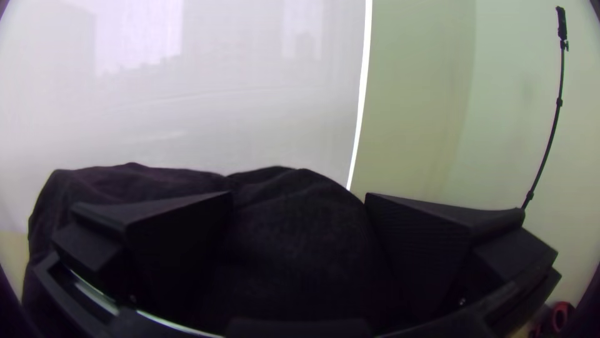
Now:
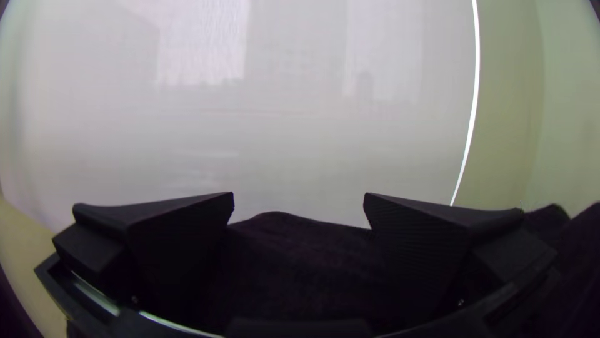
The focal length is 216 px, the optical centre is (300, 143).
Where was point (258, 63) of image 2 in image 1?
[140, 67]
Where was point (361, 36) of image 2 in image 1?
[222, 24]
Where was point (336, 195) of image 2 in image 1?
[220, 161]
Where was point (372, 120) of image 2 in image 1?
[240, 94]
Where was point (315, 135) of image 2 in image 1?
[190, 115]
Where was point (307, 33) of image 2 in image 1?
[174, 33]
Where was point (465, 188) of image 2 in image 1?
[368, 144]
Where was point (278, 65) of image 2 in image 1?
[154, 65]
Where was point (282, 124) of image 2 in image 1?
[164, 111]
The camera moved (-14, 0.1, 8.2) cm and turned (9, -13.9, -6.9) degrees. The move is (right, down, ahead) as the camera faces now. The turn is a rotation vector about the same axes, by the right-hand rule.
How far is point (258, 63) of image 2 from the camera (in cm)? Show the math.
Match in image 1: (140, 67)
Lens distortion: too large to triangulate
Depth ≈ 31.1 cm
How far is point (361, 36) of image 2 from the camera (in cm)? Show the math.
Match in image 1: (222, 24)
Lens distortion: too large to triangulate
Depth ≈ 33.2 cm
